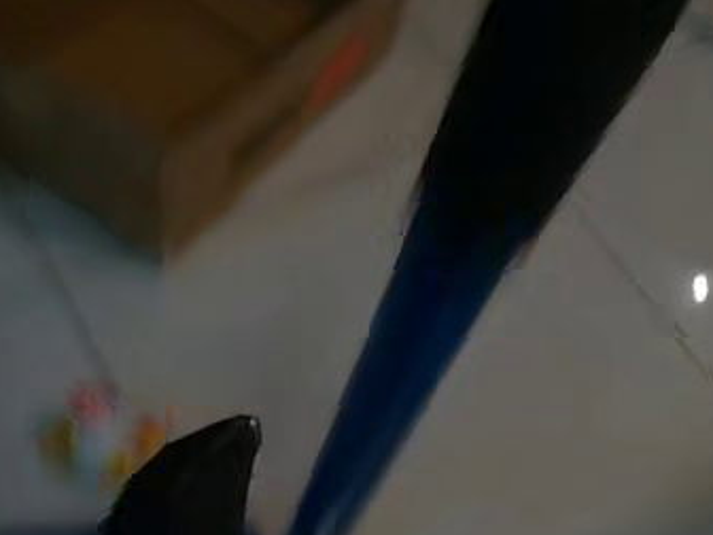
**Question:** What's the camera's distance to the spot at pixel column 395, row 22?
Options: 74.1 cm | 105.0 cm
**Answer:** 105.0 cm

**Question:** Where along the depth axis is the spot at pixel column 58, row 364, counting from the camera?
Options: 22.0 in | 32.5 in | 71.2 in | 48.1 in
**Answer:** 32.5 in

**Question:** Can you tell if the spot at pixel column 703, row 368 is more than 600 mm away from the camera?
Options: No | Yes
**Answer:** Yes

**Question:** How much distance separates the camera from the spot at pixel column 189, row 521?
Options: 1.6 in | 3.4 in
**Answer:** 3.4 in

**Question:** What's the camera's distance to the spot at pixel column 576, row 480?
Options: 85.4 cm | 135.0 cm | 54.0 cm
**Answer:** 85.4 cm

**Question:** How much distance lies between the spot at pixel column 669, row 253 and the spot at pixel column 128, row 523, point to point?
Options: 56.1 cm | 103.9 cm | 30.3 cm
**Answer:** 103.9 cm

